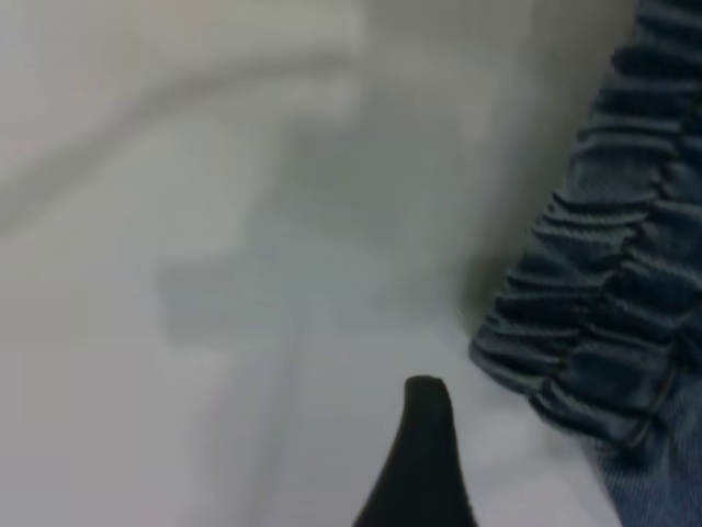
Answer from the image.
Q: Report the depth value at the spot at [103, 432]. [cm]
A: Around 14.8 cm
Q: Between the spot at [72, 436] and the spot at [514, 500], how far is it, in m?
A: Around 0.100 m
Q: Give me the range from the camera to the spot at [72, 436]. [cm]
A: Around 14.8 cm
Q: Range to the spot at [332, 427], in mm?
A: Around 151 mm
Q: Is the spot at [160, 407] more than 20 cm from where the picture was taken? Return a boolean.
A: False
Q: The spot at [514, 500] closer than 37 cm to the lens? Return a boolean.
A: True
